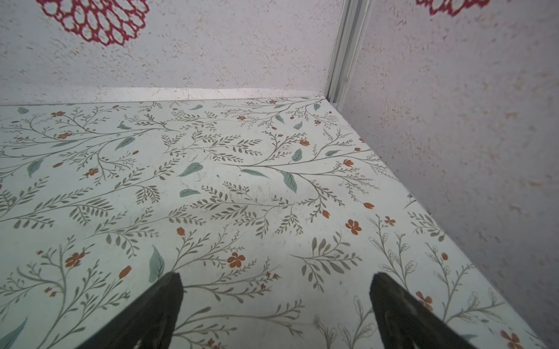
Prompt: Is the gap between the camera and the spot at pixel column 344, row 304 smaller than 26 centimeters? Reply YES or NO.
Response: YES

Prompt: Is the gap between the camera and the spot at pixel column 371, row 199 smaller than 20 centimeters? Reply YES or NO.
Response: NO

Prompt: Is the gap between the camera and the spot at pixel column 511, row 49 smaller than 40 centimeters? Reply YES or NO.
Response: YES

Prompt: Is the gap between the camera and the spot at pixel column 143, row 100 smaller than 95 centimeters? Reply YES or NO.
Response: YES

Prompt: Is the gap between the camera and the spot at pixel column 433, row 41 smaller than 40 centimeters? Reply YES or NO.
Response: YES

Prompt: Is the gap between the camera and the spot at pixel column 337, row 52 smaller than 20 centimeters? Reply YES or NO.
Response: NO

